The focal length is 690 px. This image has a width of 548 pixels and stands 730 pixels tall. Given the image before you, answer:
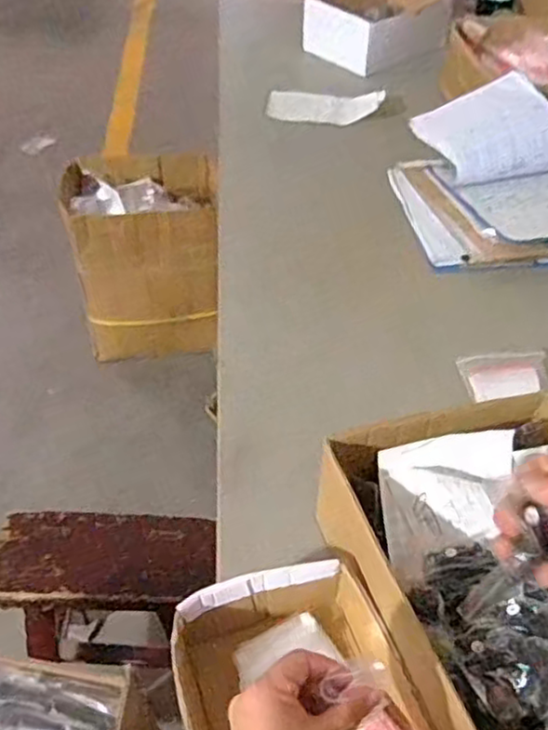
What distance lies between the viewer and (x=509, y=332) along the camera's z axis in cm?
101.3

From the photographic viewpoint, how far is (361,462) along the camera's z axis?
642 mm

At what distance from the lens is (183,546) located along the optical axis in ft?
3.468

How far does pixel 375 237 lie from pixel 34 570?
763mm

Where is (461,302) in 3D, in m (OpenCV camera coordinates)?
(0.285, -0.088, 1.062)

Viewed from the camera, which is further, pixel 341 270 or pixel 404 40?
pixel 404 40

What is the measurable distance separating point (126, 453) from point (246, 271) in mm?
1216

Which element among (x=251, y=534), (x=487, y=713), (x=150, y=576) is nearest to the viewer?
(x=487, y=713)

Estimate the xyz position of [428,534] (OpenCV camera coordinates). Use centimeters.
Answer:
(14.5, 16.0, 62.0)

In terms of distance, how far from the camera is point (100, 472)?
80.62 inches

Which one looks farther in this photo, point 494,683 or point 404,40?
point 404,40

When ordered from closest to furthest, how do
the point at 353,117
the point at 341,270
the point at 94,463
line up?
1. the point at 341,270
2. the point at 353,117
3. the point at 94,463

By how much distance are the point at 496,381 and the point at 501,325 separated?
17.6cm

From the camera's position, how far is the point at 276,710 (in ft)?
1.273

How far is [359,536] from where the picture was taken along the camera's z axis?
1.876ft

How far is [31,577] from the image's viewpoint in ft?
3.301

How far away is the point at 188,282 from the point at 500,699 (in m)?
1.730

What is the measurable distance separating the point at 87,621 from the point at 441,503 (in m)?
1.143

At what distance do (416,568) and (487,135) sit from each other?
34.20 inches

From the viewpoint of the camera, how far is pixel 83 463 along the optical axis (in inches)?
79.30

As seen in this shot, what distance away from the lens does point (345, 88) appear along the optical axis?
5.485 feet

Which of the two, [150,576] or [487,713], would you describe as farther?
[150,576]

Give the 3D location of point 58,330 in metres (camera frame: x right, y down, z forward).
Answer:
(-0.812, -0.110, 2.671)
